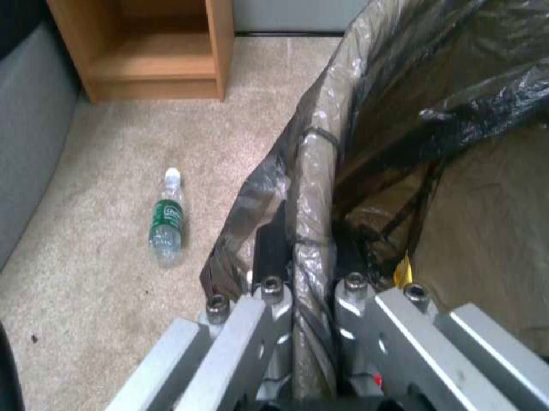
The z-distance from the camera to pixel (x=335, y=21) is 101.1 centimetres.
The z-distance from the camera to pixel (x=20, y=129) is 58.1 centimetres.
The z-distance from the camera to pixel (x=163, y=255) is 52.3 centimetres.
